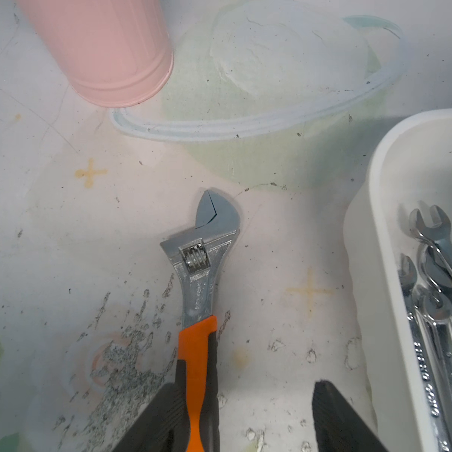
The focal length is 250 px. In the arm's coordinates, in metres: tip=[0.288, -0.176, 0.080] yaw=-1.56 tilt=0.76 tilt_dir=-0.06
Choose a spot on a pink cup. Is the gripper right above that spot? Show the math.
Pink cup: at (105, 38)
Going straight down, the gripper lands at: (240, 359)
Error right in the picture: about -0.090 m
Error up in the picture: about 0.189 m
Picture right, in the arm's axes = (cos(yaw), sin(yaw)) = (cos(-1.56), sin(-1.56)) = (0.011, -1.000)
Picture up, in the arm's axes = (-sin(yaw), cos(yaw)) = (1.000, 0.011)
Move = error right * picture right + error up * picture up = -0.090 * (0.011, -1.000) + 0.189 * (1.000, 0.011) = (0.188, 0.092) m
Goal = tip + move = (0.288, -0.176) + (0.188, 0.092) = (0.476, -0.084) m
Distance to move = sqrt(0.188^2 + 0.092^2) = 0.209 m
Lined up (within 0.02 m)? 0.209 >= 0.02, so no
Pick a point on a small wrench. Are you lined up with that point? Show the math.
Small wrench: at (451, 258)
Going straight down, the gripper lands at: (240, 359)
Error right in the picture: about 0.154 m
Error up in the picture: about 0.062 m
Picture right, in the arm's axes = (cos(yaw), sin(yaw)) = (cos(-1.56), sin(-1.56)) = (0.011, -1.000)
Picture up, in the arm's axes = (-sin(yaw), cos(yaw)) = (1.000, 0.011)
Move = error right * picture right + error up * picture up = 0.154 * (0.011, -1.000) + 0.062 * (1.000, 0.011) = (0.064, -0.153) m
Goal = tip + move = (0.288, -0.176) + (0.064, -0.153) = (0.352, -0.329) m
Distance to move = sqrt(0.064^2 + (-0.153)^2) = 0.166 m
Lined up (within 0.02 m)? 0.166 >= 0.02, so no
